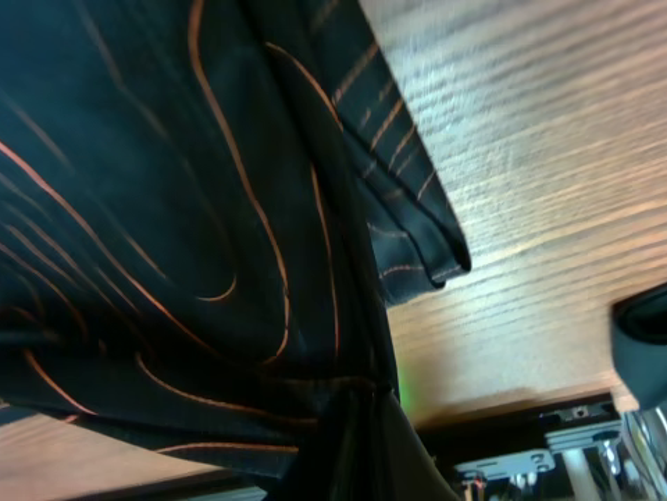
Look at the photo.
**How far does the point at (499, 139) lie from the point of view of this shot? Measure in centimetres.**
12.8 cm

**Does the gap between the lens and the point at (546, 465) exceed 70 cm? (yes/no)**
no

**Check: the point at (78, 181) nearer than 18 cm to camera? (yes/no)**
yes

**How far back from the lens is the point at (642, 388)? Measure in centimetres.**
24.9 cm

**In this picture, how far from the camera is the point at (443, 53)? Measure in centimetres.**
10.8 cm

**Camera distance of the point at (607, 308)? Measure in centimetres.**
20.6 cm

